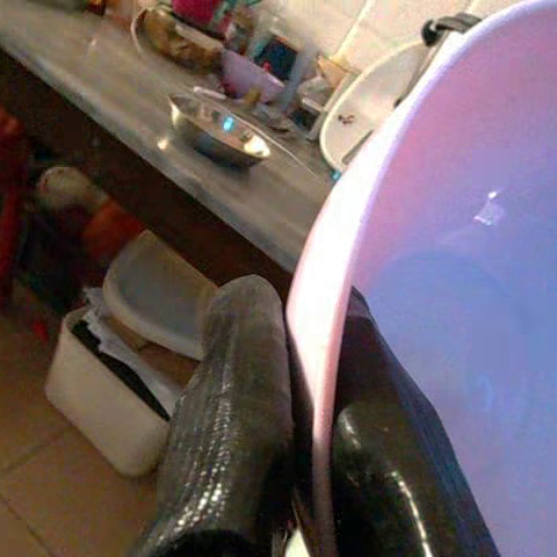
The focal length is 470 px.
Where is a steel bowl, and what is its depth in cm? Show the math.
Position in the image: (211, 142)
Opposite edges: (170, 107), (264, 158)
Apparent size = √((264 − 170)² + (158 − 107)²) = 107 px
Real size ≈ 11.8 cm
Depth = focal length × real size ÷ apparent size = 470 × 11.8 ÷ 107 = 51.8 cm
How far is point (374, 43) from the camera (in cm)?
97.1
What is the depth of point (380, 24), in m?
0.96
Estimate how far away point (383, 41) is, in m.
0.96
